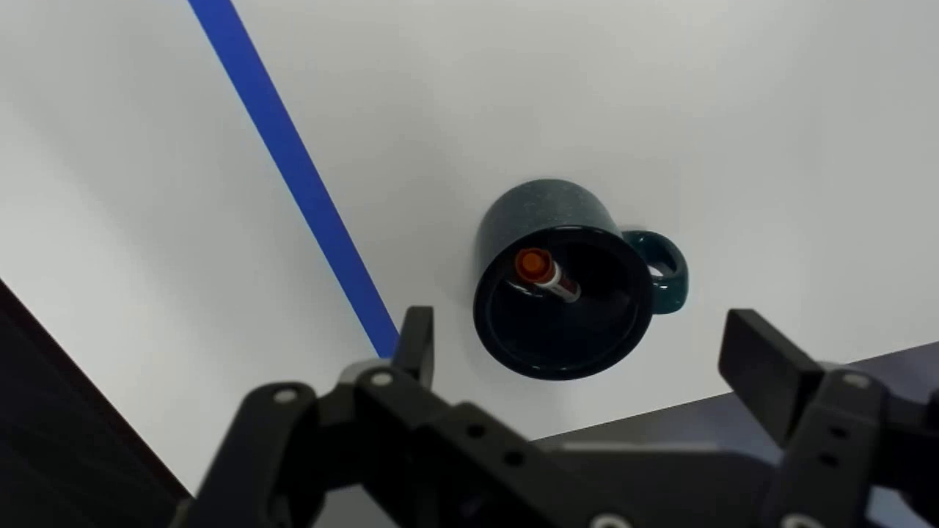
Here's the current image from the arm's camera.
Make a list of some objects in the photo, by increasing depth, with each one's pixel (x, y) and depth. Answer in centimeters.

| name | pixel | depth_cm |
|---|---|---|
| orange marker | [536, 267] | 26.6 |
| dark green mug | [624, 279] | 30.6 |
| blue tape strip | [220, 20] | 31.3 |

